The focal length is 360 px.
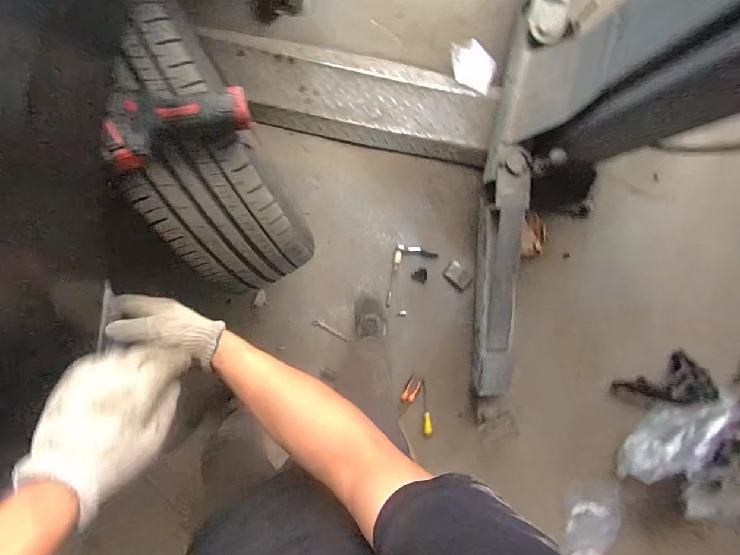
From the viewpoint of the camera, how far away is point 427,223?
122.6cm

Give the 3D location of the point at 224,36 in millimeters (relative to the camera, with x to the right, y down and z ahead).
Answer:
(-445, -738, 1119)

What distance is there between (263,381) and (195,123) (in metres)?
0.352

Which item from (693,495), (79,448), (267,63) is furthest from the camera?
(693,495)

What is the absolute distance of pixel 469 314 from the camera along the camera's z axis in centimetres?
124.5

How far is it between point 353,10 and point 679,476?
200.6 centimetres

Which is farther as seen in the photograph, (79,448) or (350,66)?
(350,66)

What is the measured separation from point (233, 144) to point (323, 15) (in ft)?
2.946

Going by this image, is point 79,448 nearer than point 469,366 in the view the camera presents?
Yes

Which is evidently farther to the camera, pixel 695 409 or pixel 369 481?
pixel 695 409

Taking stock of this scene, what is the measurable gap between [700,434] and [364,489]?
1532mm

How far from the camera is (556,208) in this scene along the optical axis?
1247mm

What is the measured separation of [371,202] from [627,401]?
1.206m

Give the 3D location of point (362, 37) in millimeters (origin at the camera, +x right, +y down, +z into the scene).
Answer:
(-24, -789, 1198)

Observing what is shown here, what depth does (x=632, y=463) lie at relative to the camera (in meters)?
1.425

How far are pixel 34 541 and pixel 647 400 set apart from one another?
1642 mm

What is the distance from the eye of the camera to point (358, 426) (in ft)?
1.231

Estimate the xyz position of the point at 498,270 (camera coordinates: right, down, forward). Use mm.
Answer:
(391, -21, 1105)

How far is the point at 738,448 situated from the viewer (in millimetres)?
1208

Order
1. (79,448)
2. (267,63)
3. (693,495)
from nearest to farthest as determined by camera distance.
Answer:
(79,448)
(267,63)
(693,495)

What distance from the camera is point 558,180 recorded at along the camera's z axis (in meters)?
1.095

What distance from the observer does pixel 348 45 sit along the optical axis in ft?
3.927

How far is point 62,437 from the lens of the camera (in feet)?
0.960
